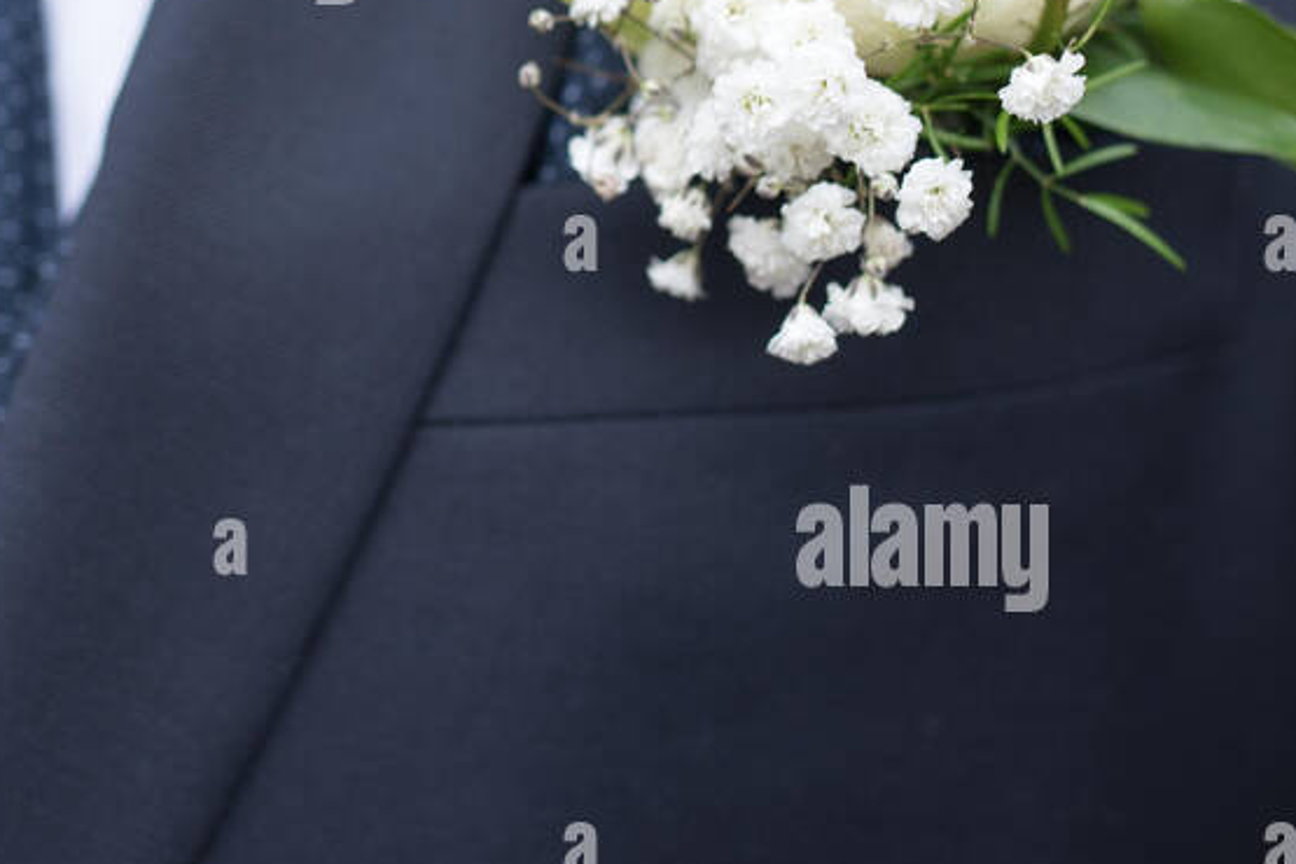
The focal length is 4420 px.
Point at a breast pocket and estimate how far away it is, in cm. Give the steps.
Pixel: (949, 346)
Opposite edges: (449, 351), (1252, 272)
Span in the image = sqrt((1252 - 449)^2 + (351 - 272)^2) = 807 px
Actual span: about 10.3 cm
Distance from the camera = focal length * actual span / span in the image = 4420 * 10.3 / 807 = 56.4 cm
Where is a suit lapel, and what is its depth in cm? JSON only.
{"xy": [293, 113], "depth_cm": 56.6}
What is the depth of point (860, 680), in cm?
56.4
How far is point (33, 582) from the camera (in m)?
0.551
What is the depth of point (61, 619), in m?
0.552
